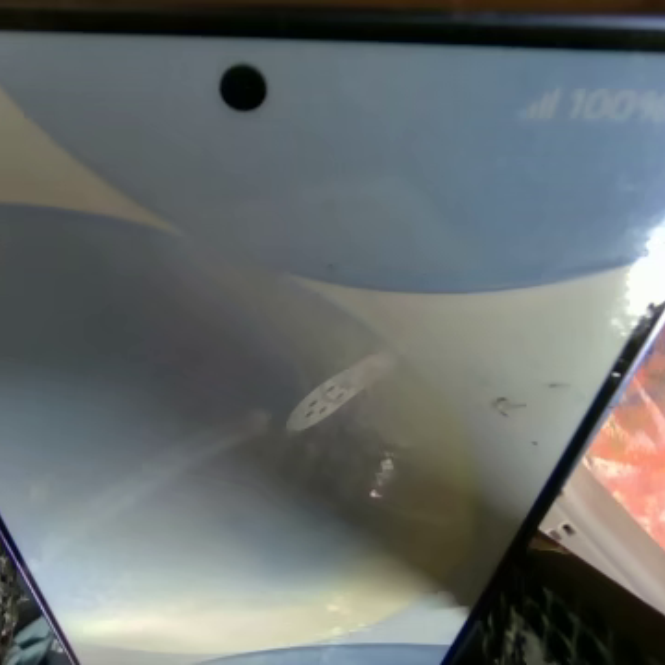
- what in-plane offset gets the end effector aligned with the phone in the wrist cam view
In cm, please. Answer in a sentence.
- 0.2 cm right and 5.4 cm up should do it.
